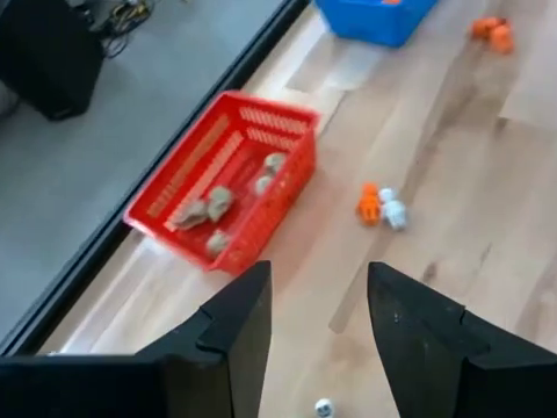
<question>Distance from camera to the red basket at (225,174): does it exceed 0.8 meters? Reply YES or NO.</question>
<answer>NO.</answer>
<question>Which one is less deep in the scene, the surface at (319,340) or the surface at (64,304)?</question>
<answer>The surface at (319,340).</answer>
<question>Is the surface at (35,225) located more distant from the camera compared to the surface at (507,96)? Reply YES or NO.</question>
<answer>YES.</answer>
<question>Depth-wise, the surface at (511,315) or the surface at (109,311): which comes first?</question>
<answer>The surface at (511,315).</answer>
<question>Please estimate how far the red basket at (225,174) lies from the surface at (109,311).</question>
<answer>0.17 meters.</answer>
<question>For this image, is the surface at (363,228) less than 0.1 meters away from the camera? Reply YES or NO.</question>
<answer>NO.</answer>
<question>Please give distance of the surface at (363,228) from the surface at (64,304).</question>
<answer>0.29 meters.</answer>
